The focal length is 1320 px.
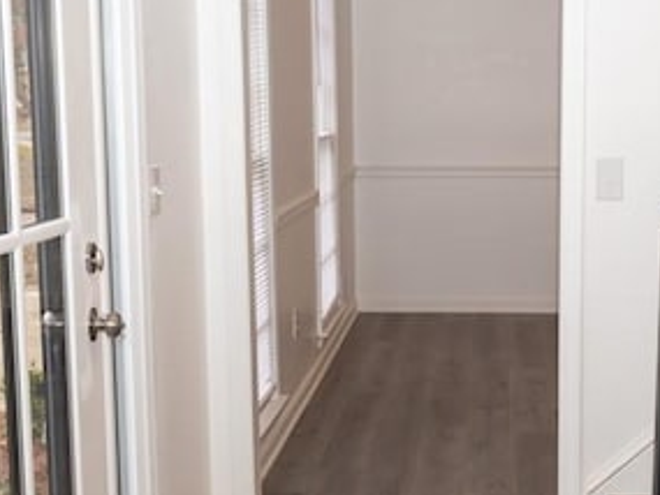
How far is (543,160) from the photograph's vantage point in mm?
7769

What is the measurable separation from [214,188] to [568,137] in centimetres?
101

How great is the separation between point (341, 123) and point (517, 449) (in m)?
2.95

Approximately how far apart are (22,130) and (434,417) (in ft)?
11.0

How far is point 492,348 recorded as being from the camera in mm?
6839

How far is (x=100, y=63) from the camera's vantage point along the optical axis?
115 inches

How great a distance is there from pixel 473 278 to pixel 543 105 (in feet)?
3.66

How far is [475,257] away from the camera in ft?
26.0

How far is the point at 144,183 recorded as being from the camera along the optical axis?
3098 millimetres

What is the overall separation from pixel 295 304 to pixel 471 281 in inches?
94.3

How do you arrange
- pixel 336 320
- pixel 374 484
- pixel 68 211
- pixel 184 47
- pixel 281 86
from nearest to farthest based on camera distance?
pixel 68 211 < pixel 184 47 < pixel 374 484 < pixel 281 86 < pixel 336 320

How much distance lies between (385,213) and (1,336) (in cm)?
572

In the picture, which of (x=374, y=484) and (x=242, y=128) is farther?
(x=374, y=484)

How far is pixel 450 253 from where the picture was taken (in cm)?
795

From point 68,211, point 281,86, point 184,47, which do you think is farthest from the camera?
point 281,86

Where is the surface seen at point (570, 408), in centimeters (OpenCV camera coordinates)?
(70, 47, 380)

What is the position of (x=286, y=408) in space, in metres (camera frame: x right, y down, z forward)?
(-0.17, 0.64, 5.31)

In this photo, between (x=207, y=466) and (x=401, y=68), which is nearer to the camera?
(x=207, y=466)

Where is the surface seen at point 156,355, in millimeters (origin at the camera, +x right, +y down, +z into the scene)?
(-417, 262, 3264)

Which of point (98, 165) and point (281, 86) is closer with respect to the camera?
point (98, 165)

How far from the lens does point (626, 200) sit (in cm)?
370

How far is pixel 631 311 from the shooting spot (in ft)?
12.2

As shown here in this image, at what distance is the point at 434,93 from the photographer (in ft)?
25.8
